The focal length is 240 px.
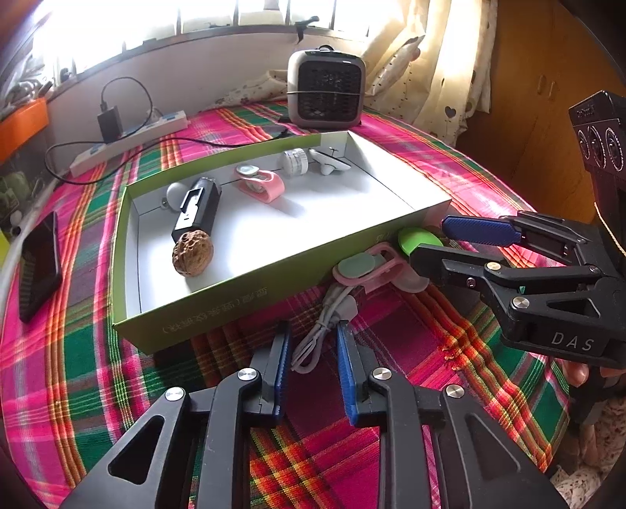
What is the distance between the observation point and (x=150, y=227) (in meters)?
0.17

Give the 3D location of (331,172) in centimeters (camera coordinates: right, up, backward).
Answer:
(2.0, 9.7, -23.6)

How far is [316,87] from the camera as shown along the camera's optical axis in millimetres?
279

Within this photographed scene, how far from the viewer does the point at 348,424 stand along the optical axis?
9.8 centimetres

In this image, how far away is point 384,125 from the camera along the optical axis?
39.8 cm

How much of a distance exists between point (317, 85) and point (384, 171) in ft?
0.61

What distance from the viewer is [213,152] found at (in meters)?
0.26

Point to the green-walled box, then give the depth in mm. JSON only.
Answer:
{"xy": [235, 302], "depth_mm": 114}

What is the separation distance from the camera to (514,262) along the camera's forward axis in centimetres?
18.0

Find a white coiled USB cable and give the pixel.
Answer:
(313, 345)

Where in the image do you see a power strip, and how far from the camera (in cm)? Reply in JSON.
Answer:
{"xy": [129, 141], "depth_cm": 29.2}

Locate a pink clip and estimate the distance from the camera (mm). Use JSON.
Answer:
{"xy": [364, 268], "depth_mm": 134}

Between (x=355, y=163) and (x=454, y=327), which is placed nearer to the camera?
(x=454, y=327)

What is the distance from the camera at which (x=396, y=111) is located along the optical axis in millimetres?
662

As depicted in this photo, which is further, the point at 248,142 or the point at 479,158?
the point at 479,158

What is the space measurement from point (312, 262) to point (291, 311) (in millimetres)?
33

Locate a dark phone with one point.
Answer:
(39, 266)

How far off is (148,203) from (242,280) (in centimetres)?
15.2

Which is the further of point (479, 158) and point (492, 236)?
point (479, 158)

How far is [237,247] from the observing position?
6.38 inches

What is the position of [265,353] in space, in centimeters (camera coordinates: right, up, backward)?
(-1.9, -3.4, -9.0)
